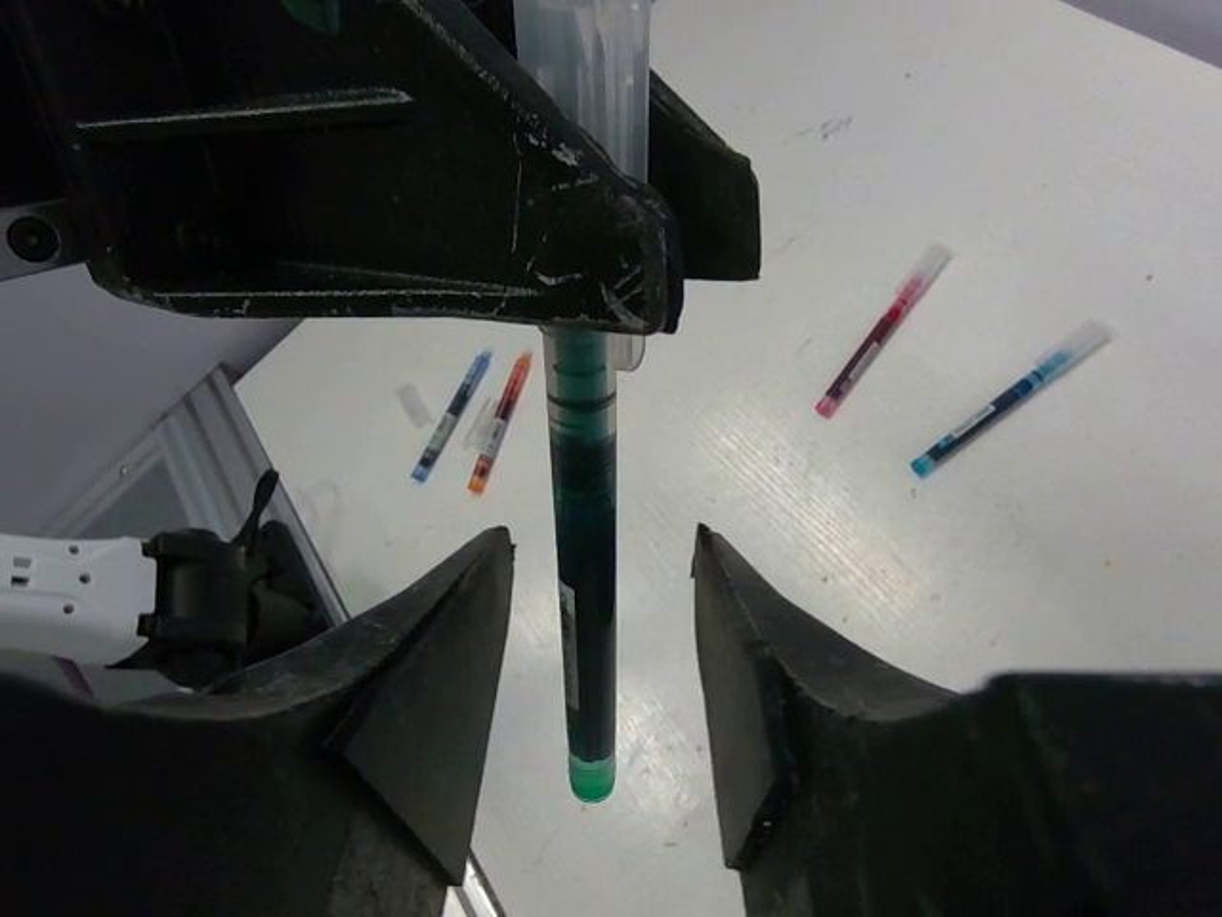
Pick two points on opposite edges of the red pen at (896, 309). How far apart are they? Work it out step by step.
True span: about 14.3 cm
Opposite edges: (819, 411), (944, 247)
Apparent span = sqrt((944 - 819)^2 + (411 - 247)^2) = 206 px
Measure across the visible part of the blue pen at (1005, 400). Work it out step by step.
True span: about 14.5 cm
Opposite edges: (913, 470), (1104, 327)
Apparent span = sqrt((1104 - 913)^2 + (470 - 327)^2) = 239 px
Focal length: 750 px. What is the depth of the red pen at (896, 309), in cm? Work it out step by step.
Depth = focal length * true span / apparent span = 750 * 14.3 / 206 = 52.1 cm
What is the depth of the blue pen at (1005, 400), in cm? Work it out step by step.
Depth = focal length * true span / apparent span = 750 * 14.5 / 239 = 45.5 cm
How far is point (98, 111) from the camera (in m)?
0.10
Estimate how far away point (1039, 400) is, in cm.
45.0
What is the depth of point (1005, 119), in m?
0.52
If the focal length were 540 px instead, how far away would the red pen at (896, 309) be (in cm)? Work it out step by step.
Depth = focal length * true span / apparent span = 540 * 14.3 / 206 = 37.5 cm
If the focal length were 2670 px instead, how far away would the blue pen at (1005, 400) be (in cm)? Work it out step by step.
Depth = focal length * true span / apparent span = 2670 * 14.5 / 239 = 162.0 cm
